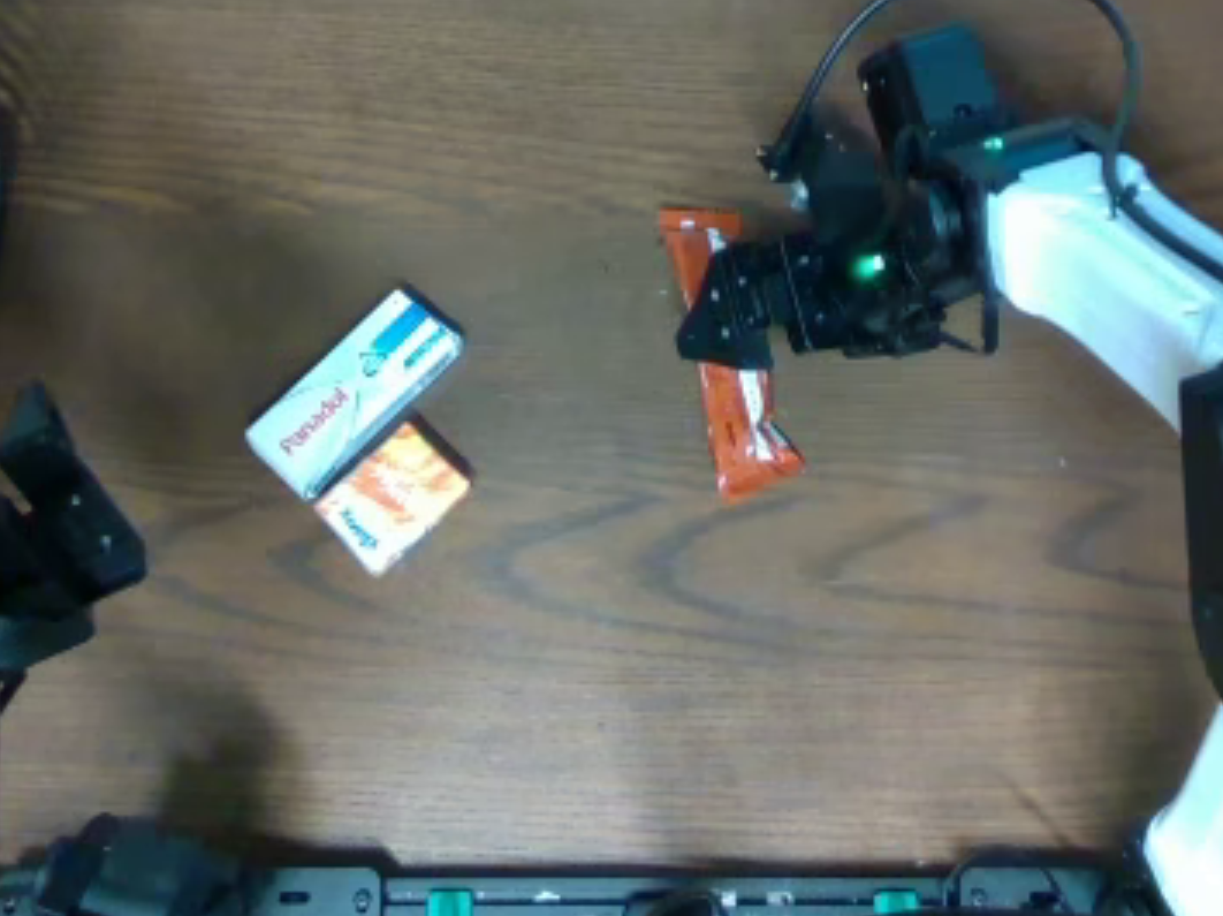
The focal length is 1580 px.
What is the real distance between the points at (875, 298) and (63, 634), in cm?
43.8
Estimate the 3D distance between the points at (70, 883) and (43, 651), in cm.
21.0
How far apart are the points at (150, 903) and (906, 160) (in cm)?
48.5
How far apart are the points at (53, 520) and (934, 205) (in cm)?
38.4
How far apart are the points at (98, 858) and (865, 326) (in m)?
0.447
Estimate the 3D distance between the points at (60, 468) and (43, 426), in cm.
1.5
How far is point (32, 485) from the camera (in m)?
0.520
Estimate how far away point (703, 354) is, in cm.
87.1
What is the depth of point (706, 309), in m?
0.864
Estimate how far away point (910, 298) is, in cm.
79.1
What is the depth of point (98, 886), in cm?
68.5
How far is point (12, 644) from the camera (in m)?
0.523
